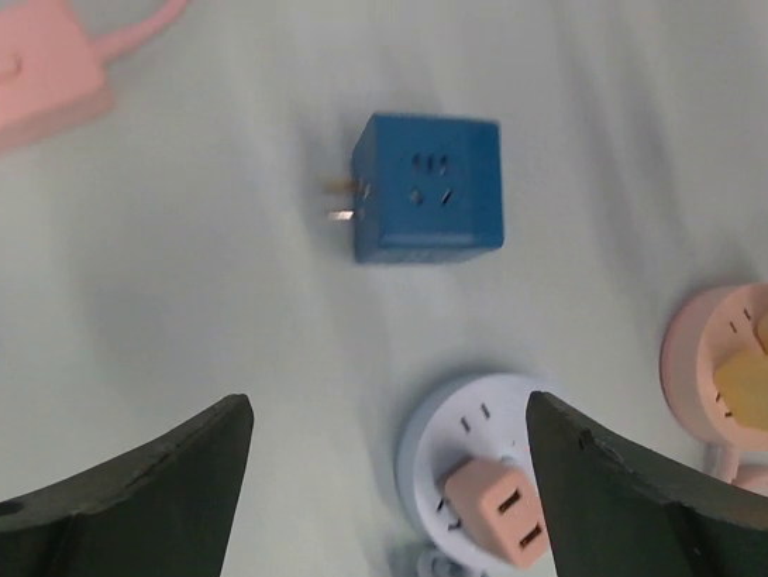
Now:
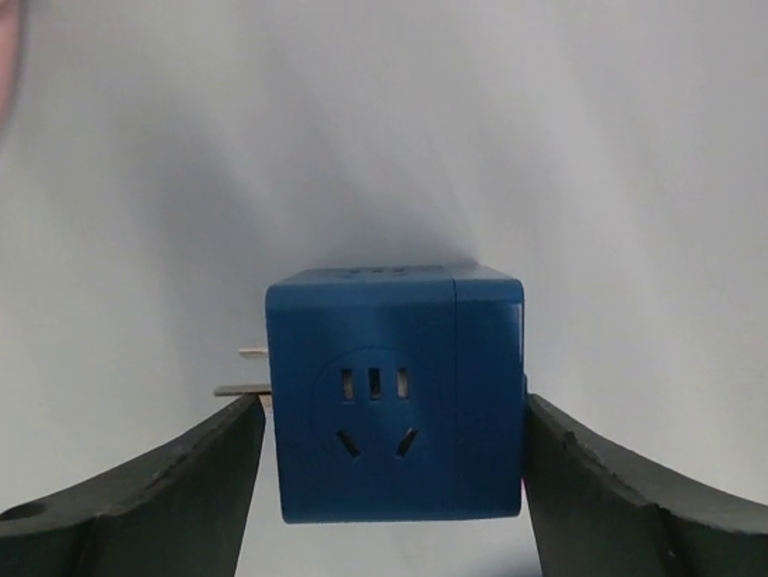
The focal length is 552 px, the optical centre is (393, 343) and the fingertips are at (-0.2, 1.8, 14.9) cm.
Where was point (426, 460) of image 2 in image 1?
[456, 207]
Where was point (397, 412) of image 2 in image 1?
[441, 180]
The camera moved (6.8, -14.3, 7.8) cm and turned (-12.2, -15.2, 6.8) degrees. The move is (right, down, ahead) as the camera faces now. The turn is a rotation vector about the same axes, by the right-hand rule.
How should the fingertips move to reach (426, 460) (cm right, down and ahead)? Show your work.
Same point in image 1: (456, 207)
Lens distortion: small
With the camera's turn undone = (456, 207) rotated by (12.2, 15.2, -6.8) degrees = (598, 41)
Shift in y = 41 - 460 = -419 px
Pixels from centre = 41 - 343 = -302 px
Depth = (focal length · move down - pixels from centre · move ahead) / shift = (552 · (-14.3) - (-302) · 7.8) / (-419) = (-7893.6 - (-2355.6)) / (-419) = -5538 / (-419) = 13.2 cm
Right of the camera = (x - centre x) · depth / focal length = (426 - 393) · 13.2 / 552 = 0.8 cm
Down from the camera = (y - centre y) · depth / focal length = (460 - 343) · 13.2 / 552 = 2.8 cm
Offset = (right, down, depth) - fingertips = (0.8, 2.8, 13.2) - (-0.2, 1.8, 14.9) = (1.0, 1.0, -1.7) cm
Between the fingers? yes
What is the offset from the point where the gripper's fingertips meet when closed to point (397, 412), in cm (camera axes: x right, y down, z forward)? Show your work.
Same point in image 1: (441, 180)
Lens distortion: small
With the camera's turn undone = (441, 180) rotated by (12.2, 15.2, -6.8) degrees = (577, 11)
Shift in y = 11 - 412 = -401 px
Pixels from centre = 11 - 343 = -332 px
Depth = (focal length · move down - pixels from centre · move ahead) / shift = (552 · (-14.3) - (-332) · 7.8) / (-401) = (-7893.6 - (-2589.6)) / (-401) = -5304 / (-401) = 13.2 cm
Right of the camera = (x - centre x) · depth / focal length = (397 - 393) · 13.2 / 552 = 0.1 cm
Down from the camera = (y - centre y) · depth / focal length = (412 - 343) · 13.2 / 552 = 1.6 cm
Offset = (right, down, depth) - fingertips = (0.1, 1.6, 13.2) - (-0.2, 1.8, 14.9) = (0.3, -0.2, -1.7) cm
Between the fingers? maybe
